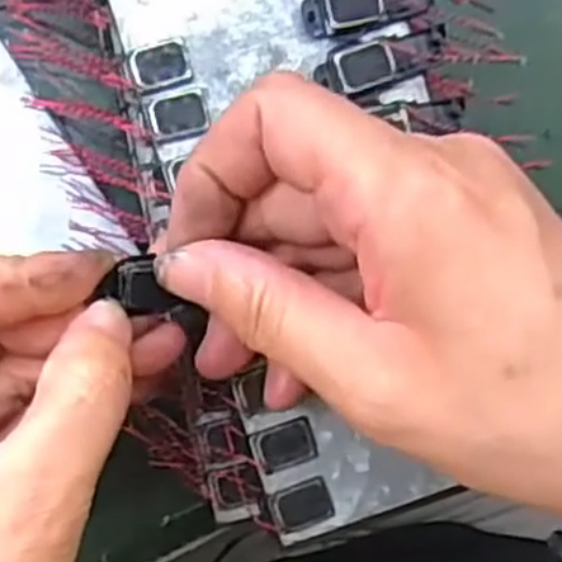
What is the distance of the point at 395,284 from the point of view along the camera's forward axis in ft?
0.666

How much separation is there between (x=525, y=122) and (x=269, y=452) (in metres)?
0.160

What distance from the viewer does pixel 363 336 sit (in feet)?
0.690

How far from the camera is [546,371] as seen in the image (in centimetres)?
19.7

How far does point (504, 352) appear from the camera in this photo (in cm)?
19.6

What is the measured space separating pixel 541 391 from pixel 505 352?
1.1 cm

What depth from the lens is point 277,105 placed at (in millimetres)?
214

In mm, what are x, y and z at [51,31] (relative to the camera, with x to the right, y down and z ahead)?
(-78, -83, 325)

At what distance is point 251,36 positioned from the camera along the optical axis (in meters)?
0.283

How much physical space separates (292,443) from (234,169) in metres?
0.090

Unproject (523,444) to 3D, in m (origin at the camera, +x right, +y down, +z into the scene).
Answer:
(0.050, 0.035, 0.200)

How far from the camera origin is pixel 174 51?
10.81 inches

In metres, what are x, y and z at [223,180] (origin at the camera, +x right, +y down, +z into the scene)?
(-0.014, -0.023, 0.224)

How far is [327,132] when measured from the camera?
0.679 ft

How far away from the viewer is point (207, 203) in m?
0.226

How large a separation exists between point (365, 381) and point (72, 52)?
0.176 meters
